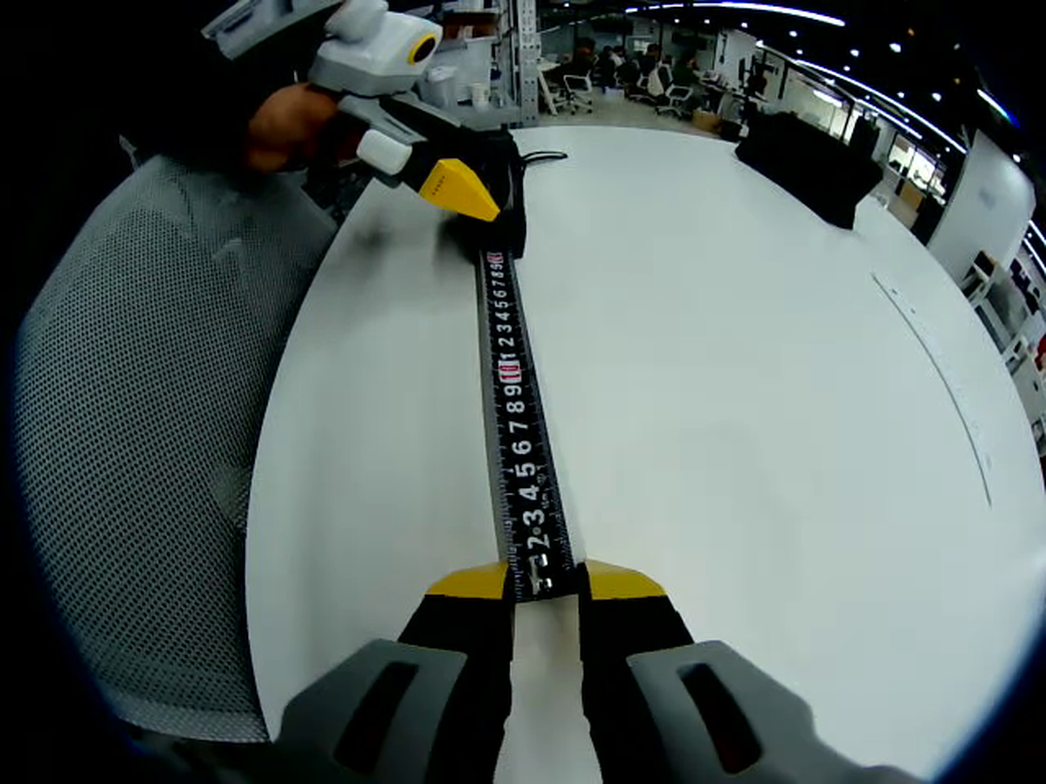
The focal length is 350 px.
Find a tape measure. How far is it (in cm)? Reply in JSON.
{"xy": [528, 505], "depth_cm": 12.6}
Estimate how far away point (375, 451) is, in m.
0.155
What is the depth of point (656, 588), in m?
0.083
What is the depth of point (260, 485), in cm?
14.4
